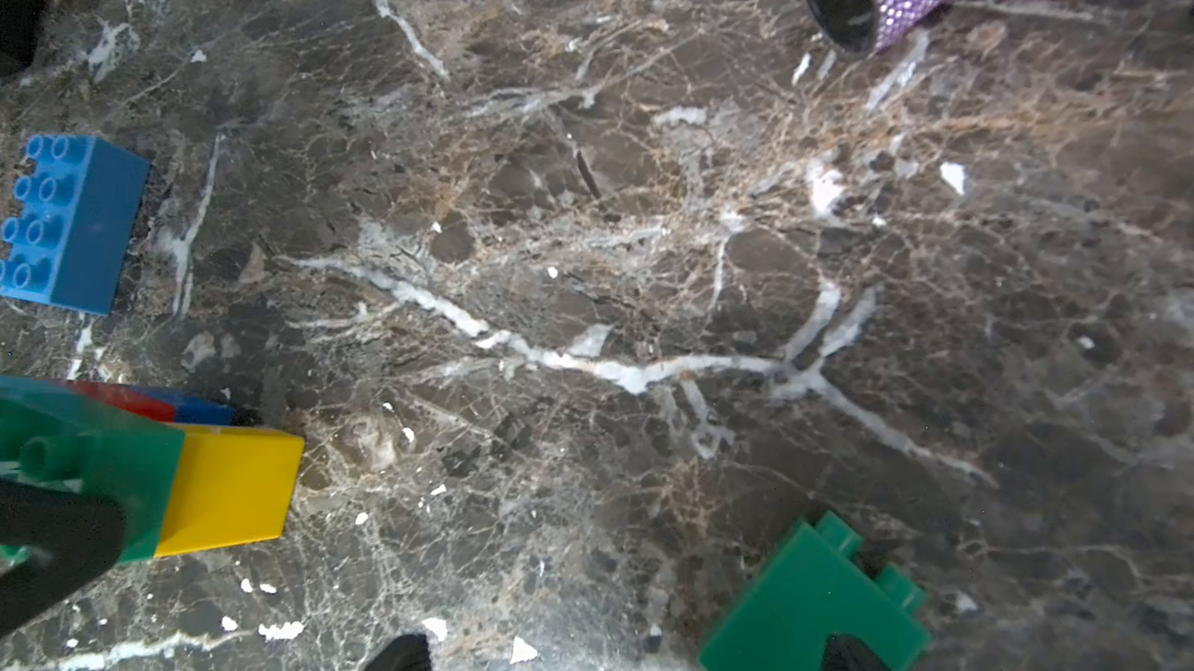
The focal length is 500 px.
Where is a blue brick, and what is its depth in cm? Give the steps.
Position in the image: (68, 234)
Edge pixels: (45, 303), (91, 137)
Apparent size = √((91 - 45)² + (303 - 137)²) = 172 px
Physical size ≈ 6.2 cm
Depth = focal length × physical size / apparent size = 500 × 6.2 / 172 = 18.0 cm
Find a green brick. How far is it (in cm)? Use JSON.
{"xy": [815, 598], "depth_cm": 11.0}
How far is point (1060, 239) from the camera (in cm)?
12.0
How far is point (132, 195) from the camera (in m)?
0.210
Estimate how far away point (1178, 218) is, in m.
0.115
